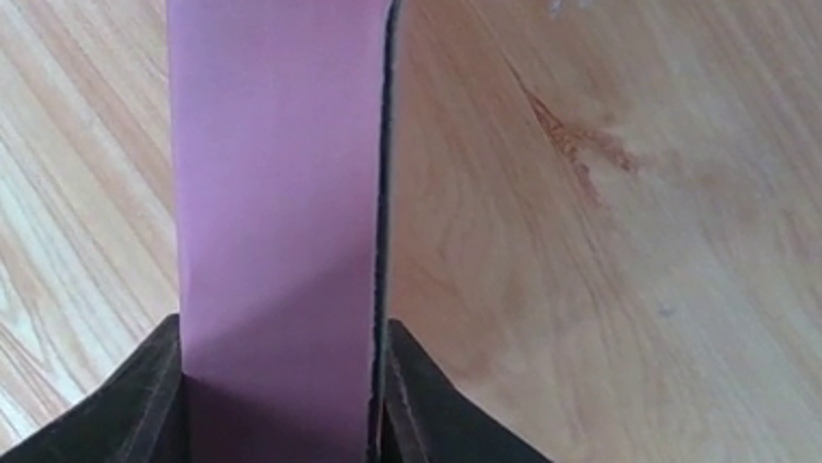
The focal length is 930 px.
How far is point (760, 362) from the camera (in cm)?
17.9
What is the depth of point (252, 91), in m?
0.10
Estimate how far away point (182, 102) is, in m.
0.10
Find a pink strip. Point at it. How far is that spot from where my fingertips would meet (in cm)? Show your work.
Where the fingertips would meet: pixel (241, 337), depth ≈ 14.9 cm
Pink strip: pixel (277, 18), depth ≈ 9.2 cm
Ahead = object depth − fingertip depth = 9.2 − 14.9 = -5.7 cm
Right of the fingertips ≈ 0.6 cm
Down from the fingertips ≈ -3.8 cm
Total distance = √(ahead² + right² + down²) = √((-5.7)² + 0.6² + (-3.8)²) = 6.9 cm
